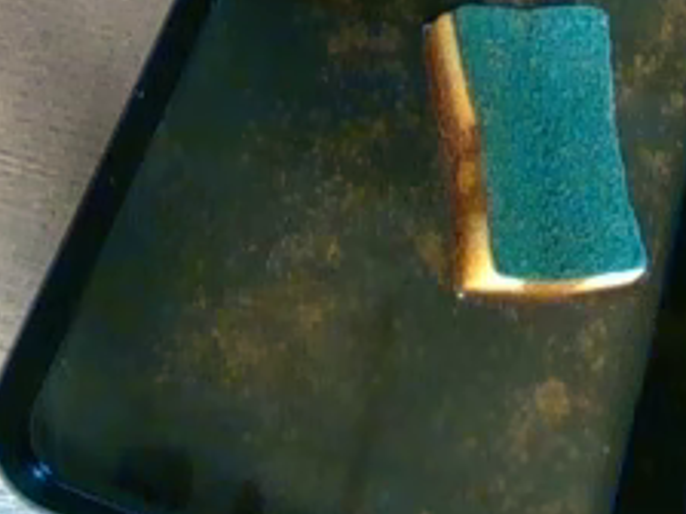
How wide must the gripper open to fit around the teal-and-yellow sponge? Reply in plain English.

The width of the teal-and-yellow sponge is 5.1 cm.

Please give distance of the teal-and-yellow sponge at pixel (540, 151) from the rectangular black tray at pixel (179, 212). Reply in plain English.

Straight-line distance, the teal-and-yellow sponge to the rectangular black tray: 11.3 cm.

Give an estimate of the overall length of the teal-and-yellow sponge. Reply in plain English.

Along its longest axis, the teal-and-yellow sponge measures 9.2 cm.

